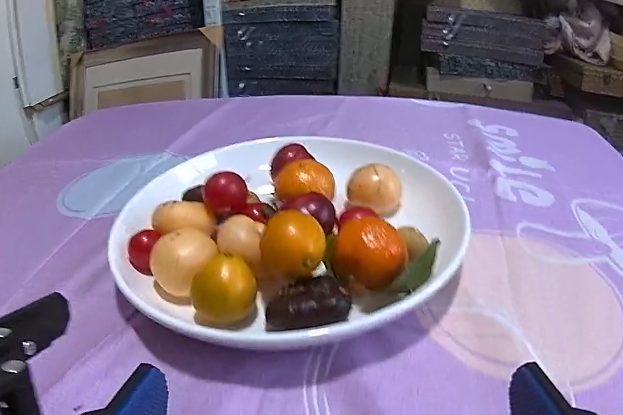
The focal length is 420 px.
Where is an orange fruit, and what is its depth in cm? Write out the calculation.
Position in the image: (371, 250)
Edges: (337, 237), (404, 266)
Size in the image = sqrt((404 - 337)**2 + (266 - 237)**2) = 73 px
Physical size ~ 4.2 cm
Distance from the camera = focal length * physical size / size in the image = 420 * 4.2 / 73 = 24.2 cm
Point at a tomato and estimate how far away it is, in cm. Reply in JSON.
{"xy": [141, 241], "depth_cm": 26.1}
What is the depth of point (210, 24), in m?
1.232
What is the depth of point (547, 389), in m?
0.092
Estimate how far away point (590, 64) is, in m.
1.040
